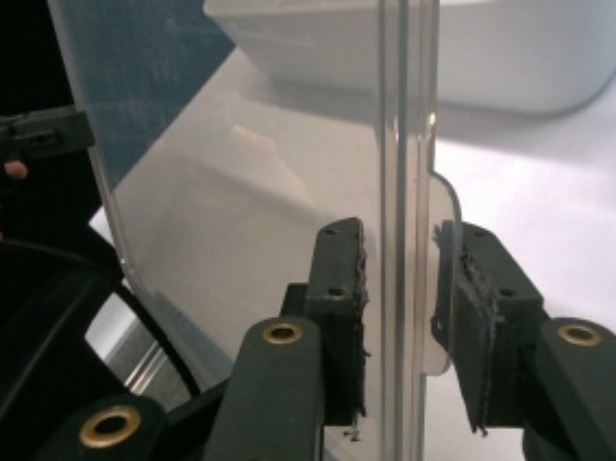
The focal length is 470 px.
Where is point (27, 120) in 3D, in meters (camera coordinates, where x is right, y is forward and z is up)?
(-0.175, 0.317, 0.069)

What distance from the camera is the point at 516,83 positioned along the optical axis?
21.8cm

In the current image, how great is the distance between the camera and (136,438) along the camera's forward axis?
57 millimetres

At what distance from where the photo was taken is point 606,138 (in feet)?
0.662

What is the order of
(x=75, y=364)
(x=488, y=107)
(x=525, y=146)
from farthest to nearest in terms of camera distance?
1. (x=75, y=364)
2. (x=488, y=107)
3. (x=525, y=146)

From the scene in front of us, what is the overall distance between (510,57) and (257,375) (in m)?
0.199

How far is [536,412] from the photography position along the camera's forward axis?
67 millimetres

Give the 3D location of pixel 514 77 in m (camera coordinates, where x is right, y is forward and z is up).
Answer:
(0.099, 0.216, 0.073)

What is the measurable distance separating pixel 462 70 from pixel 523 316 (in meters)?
0.194

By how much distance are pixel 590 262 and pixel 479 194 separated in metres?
0.064

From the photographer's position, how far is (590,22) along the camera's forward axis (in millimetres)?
185

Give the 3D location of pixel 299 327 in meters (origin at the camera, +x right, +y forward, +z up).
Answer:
(-0.001, 0.073, -0.015)

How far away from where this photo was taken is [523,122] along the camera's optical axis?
0.233 m

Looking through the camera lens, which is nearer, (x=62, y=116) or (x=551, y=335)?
(x=551, y=335)

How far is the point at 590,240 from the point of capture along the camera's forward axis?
183 millimetres

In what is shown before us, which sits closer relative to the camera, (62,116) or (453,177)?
(453,177)

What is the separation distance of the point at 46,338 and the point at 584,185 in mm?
366

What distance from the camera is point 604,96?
214 mm

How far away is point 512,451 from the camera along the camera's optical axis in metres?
0.160

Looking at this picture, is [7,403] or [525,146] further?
[7,403]

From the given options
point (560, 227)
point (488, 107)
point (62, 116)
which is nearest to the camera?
point (560, 227)

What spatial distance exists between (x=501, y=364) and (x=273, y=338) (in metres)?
0.037
